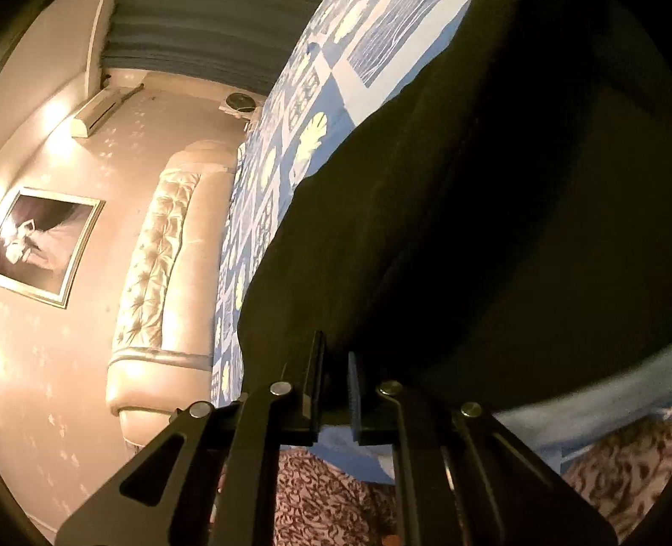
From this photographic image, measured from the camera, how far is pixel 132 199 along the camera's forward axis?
1.513 meters

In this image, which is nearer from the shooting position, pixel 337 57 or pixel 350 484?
pixel 350 484

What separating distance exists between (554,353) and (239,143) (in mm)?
2590

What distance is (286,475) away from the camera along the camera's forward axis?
0.899ft

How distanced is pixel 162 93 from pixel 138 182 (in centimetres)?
170.0

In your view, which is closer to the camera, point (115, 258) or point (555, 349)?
point (555, 349)

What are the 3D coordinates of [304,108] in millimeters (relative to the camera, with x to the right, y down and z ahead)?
(-65, -339, 460)

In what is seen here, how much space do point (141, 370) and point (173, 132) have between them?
7.359ft

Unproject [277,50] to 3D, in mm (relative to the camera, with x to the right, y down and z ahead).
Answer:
(-638, -2424, 2030)

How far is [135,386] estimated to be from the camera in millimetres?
846

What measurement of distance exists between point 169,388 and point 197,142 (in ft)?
6.071

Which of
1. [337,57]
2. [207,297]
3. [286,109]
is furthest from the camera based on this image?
[207,297]

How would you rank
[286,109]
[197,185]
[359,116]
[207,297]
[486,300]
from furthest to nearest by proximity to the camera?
[197,185] > [207,297] > [286,109] > [359,116] > [486,300]

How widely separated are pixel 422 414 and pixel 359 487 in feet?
1.034

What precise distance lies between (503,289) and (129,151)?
2742mm

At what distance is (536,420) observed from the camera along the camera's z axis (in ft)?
0.232

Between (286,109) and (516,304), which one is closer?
(516,304)

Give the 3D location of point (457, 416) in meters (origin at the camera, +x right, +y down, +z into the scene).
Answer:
(0.038, 0.045, 0.067)

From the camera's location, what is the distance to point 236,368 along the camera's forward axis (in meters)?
0.589

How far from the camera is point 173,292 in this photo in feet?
3.729

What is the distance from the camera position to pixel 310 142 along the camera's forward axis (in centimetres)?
37.2

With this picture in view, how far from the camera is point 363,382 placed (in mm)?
86

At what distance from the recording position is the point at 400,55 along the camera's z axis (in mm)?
187
